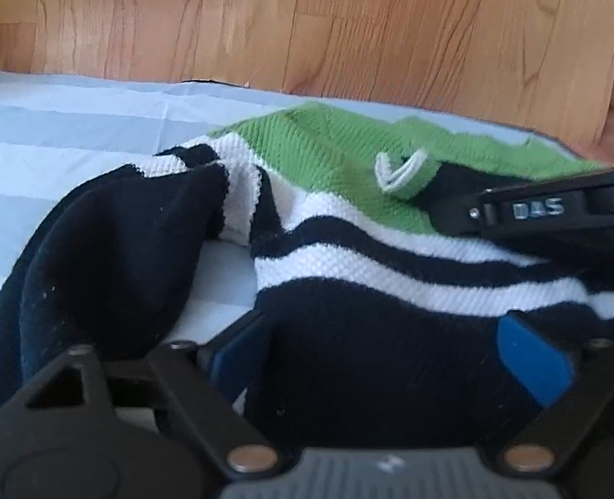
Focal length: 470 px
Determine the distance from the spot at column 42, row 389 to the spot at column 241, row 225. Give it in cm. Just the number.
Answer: 14.7
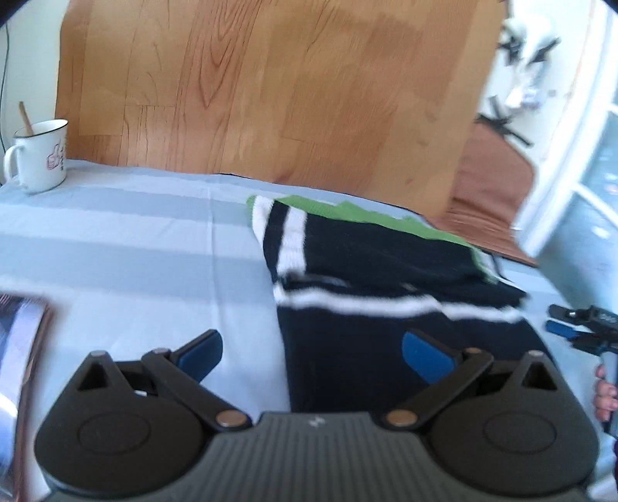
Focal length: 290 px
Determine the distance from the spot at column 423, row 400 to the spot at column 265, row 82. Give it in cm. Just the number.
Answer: 43.7
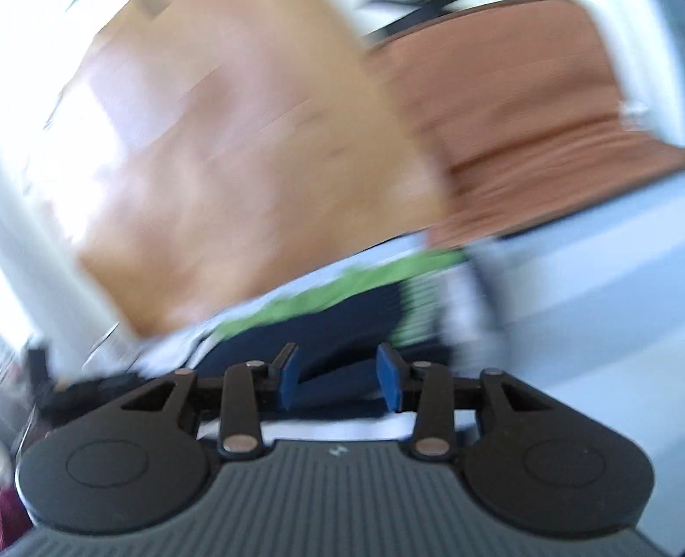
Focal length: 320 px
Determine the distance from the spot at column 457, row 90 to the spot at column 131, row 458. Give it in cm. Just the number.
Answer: 34.0
